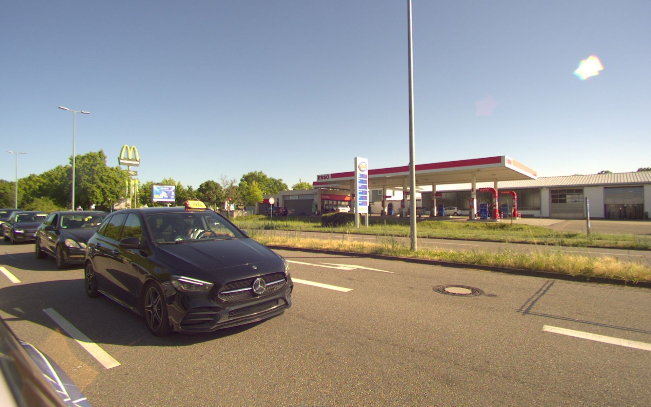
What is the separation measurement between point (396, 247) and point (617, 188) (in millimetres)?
49204

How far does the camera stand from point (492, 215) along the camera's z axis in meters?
42.1

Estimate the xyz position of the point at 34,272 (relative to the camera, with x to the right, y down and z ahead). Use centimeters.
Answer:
(-706, 169, 833)

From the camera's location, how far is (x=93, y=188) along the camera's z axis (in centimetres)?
7990

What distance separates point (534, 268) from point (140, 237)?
7.82m

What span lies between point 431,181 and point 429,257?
3916 centimetres

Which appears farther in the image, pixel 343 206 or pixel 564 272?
pixel 343 206

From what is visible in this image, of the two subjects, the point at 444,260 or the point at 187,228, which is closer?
the point at 187,228

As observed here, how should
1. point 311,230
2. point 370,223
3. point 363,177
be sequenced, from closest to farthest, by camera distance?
point 311,230 < point 363,177 < point 370,223

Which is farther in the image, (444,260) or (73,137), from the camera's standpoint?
(73,137)

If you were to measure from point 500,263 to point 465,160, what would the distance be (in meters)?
27.6

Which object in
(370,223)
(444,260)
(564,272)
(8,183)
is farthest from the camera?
(8,183)

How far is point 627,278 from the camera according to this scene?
20.5 ft

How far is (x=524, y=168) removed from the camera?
3661 centimetres

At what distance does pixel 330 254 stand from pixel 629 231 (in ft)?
82.5

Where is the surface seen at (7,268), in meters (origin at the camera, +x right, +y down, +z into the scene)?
(-8.31, 1.70, 9.00)

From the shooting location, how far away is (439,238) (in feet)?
70.1

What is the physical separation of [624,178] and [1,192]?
90652mm

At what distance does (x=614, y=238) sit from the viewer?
19065 millimetres

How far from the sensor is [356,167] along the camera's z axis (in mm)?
31168

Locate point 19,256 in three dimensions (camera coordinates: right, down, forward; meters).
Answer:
(-10.24, 1.78, 11.49)

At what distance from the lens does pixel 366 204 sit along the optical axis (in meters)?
32.1

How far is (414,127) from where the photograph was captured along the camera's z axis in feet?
32.5
